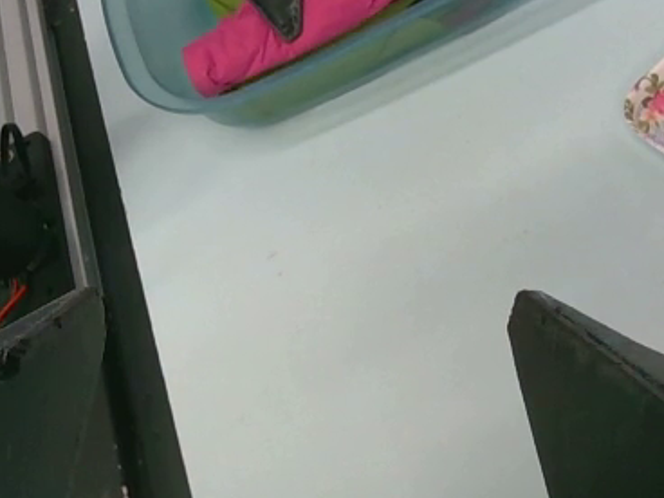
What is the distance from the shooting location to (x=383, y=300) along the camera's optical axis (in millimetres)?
435

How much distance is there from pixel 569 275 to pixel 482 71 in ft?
0.501

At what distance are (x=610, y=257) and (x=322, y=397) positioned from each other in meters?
0.185

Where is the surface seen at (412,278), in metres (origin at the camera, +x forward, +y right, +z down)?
(0.434, 0.049, 0.018)

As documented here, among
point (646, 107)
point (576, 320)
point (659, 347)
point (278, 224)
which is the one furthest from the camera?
point (278, 224)

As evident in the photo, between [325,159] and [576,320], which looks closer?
[576,320]

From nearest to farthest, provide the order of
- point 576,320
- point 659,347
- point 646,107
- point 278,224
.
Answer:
1. point 576,320
2. point 659,347
3. point 646,107
4. point 278,224

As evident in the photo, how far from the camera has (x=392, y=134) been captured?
18.71 inches

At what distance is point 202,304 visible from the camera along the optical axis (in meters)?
0.474

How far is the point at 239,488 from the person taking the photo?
16.57 inches

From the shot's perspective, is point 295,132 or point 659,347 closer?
point 659,347

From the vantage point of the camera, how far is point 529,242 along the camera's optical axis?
420 millimetres

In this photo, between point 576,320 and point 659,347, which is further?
point 659,347

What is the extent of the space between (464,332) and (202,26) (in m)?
0.311

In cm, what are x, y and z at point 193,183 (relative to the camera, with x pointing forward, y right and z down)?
(51.3, -10.1, -4.8)

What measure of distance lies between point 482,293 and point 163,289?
217 mm

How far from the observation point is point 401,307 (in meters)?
0.430

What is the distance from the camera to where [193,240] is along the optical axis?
49.5cm

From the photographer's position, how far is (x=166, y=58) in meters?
0.506

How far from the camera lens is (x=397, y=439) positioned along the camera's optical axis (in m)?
0.402

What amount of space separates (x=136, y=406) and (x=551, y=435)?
38.3 cm

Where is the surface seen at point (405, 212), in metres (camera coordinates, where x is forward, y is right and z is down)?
(0.451, 0.046, -0.024)

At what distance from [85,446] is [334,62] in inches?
11.75
